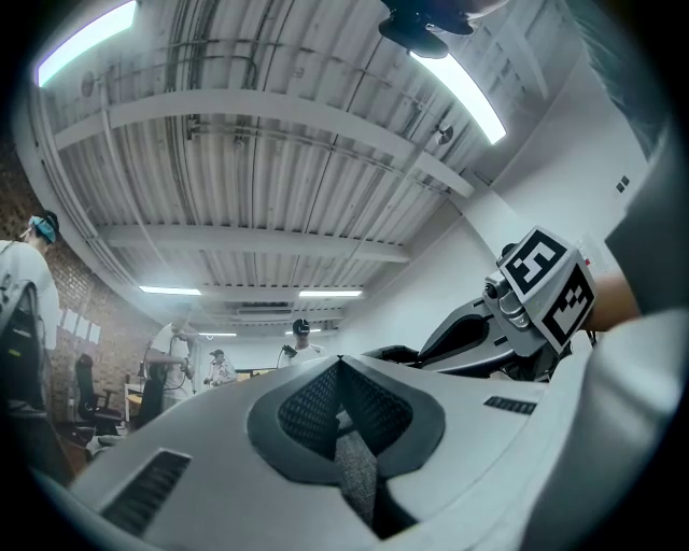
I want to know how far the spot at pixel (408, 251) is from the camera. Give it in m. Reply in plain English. Relative to the camera, the spot at pixel (408, 251) sits at a depth of 2.991 meters.
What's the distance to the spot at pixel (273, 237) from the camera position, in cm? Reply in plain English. The spot at pixel (273, 237) has a depth from the camera of 206.3 centimeters.
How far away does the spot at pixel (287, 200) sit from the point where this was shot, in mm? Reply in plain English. In camera coordinates, the spot at pixel (287, 200) has a depth of 1824 millimeters.
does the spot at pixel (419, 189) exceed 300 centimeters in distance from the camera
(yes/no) no
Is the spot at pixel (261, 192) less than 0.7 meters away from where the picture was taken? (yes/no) no
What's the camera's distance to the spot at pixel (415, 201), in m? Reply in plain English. Measured from the camera, the spot at pixel (415, 201) is 2.222 meters away.
